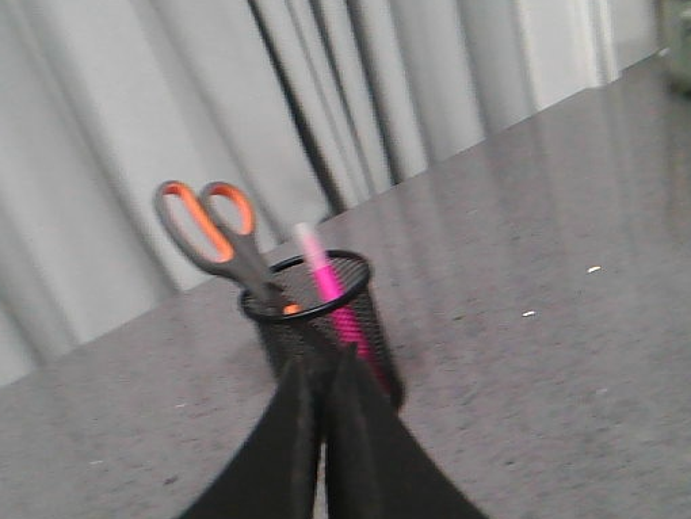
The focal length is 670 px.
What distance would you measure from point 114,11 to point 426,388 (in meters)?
0.45

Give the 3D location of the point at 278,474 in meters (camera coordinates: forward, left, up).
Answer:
(0.078, 0.008, -0.024)

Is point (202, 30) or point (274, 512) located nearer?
point (274, 512)

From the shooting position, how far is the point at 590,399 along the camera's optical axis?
0.41 metres

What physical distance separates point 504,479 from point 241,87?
531 mm

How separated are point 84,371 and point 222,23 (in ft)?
1.28

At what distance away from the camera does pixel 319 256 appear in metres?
0.45

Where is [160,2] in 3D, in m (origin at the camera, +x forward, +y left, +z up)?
(0.677, 0.192, 0.267)

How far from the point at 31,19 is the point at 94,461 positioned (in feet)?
1.31

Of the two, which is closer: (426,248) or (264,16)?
(426,248)

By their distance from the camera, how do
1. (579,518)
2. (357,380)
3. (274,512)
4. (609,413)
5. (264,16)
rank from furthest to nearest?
(264,16)
(609,413)
(579,518)
(357,380)
(274,512)

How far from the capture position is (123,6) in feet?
2.02

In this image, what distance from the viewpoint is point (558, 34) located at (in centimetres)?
100.7

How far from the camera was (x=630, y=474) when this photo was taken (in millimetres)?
354

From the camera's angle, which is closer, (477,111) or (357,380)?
(357,380)

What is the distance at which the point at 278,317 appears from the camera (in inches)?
15.64

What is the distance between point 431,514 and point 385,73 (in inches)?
31.86

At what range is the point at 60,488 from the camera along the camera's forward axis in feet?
1.52

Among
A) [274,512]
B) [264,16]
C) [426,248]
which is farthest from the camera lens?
[264,16]

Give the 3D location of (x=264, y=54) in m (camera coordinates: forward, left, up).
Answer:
(0.756, 0.093, 0.236)

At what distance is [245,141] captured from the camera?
768 mm

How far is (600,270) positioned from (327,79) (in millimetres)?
408

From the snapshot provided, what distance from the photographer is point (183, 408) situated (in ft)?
1.69
